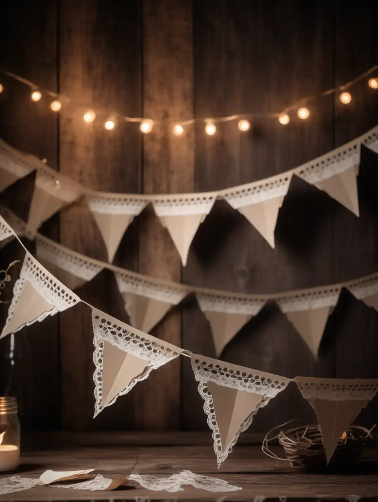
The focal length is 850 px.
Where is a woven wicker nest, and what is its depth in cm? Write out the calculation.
Pixel: (313, 447)
Opposite edges: (262, 447), (372, 438)
Size in pixels = sqrt((372 - 262)**2 + (447 - 438)**2) = 110 px
True size ~ 19.5 cm
Depth = focal length * true size / size in pixels = 850 * 19.5 / 110 = 150.7 cm
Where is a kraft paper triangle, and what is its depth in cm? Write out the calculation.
Pixel: (231, 409)
Opposite edges: (225, 450), (234, 388)
Size in pixels = sqrt((234 - 225)**2 + (450 - 388)**2) = 63 px
True size ~ 10.3 cm
Depth = focal length * true size / size in pixels = 850 * 10.3 / 63 = 139.0 cm
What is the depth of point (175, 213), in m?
1.693
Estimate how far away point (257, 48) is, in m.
1.770
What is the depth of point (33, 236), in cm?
171.5
